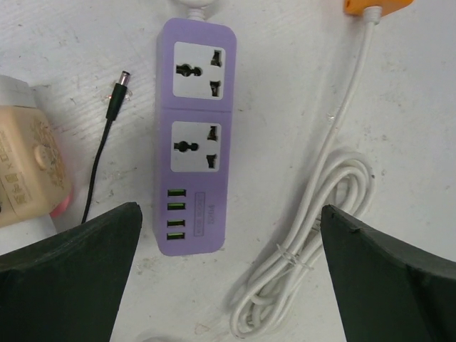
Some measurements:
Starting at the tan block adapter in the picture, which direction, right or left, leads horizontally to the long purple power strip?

right

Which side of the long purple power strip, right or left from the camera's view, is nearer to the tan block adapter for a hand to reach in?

left

